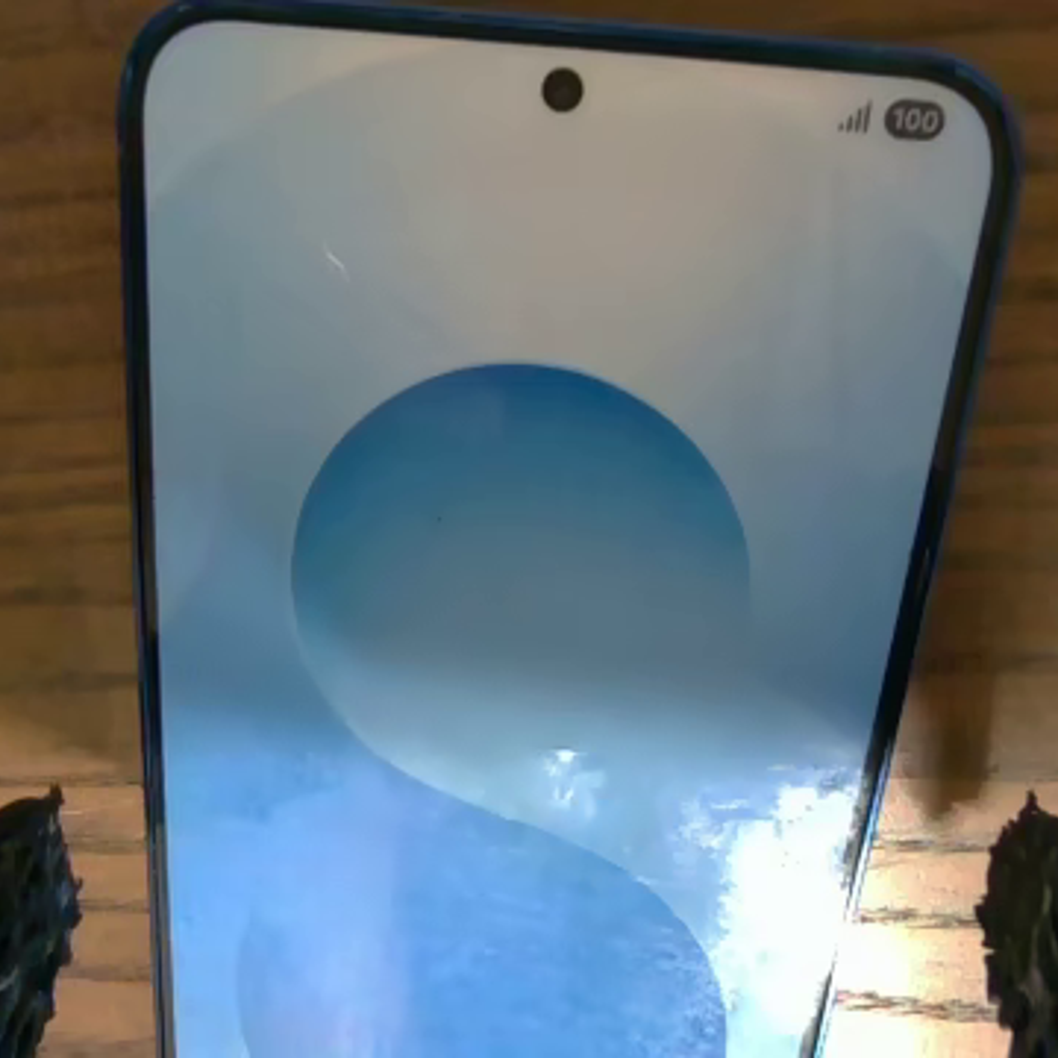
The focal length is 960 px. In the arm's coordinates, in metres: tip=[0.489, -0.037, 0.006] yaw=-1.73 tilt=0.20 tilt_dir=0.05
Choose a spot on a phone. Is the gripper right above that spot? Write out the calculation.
Phone: at (548, 527)
Where the gripper would land: (532, 845)
Error right in the picture ≈ 0.002 m
Error up in the picture ≈ 0.035 m
Picture right, in the arm's axes = (cos(yaw), sin(yaw)) = (cos(-1.73), sin(-1.73)) = (-0.159, -0.987)
Picture up, in the arm's axes = (-sin(yaw), cos(yaw)) = (0.987, -0.159)
Move = error right * picture right + error up * picture up = 0.002 * (-0.159, -0.987) + 0.035 * (0.987, -0.159) = (0.034, -0.008) m
Target = tip + move = (0.489, -0.037) + (0.034, -0.008) = (0.523, -0.045) m
Length of the move = sqrt(0.034^2 + (-0.008)^2) = 0.035 m
Lined up (within 0.02 m)? 0.035 >= 0.02, so no
